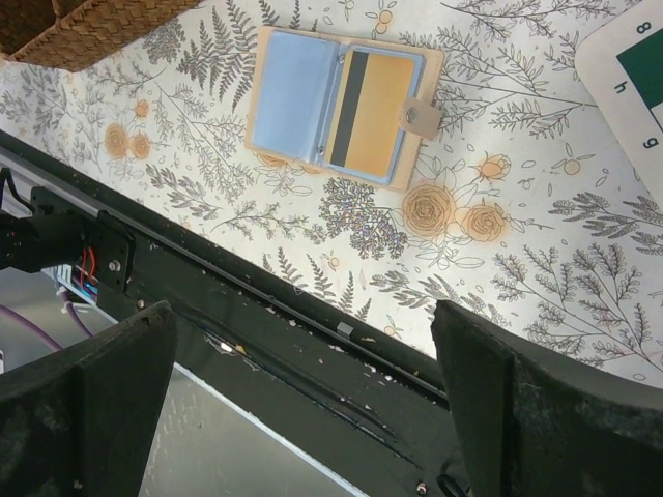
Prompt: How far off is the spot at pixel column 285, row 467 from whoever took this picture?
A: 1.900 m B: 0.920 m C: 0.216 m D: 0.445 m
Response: D: 0.445 m

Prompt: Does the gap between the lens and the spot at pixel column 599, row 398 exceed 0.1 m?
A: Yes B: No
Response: B: No

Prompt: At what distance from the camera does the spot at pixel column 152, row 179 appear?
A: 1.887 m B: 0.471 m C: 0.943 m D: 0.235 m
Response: B: 0.471 m

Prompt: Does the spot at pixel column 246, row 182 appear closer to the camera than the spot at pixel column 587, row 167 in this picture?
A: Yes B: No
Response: B: No

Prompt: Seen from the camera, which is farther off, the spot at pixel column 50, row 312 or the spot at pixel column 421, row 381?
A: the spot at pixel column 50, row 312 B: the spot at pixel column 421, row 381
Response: A: the spot at pixel column 50, row 312

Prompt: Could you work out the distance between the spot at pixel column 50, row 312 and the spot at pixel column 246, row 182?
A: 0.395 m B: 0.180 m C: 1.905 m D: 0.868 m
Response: A: 0.395 m

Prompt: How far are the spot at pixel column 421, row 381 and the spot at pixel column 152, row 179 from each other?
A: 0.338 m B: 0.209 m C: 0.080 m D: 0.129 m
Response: A: 0.338 m

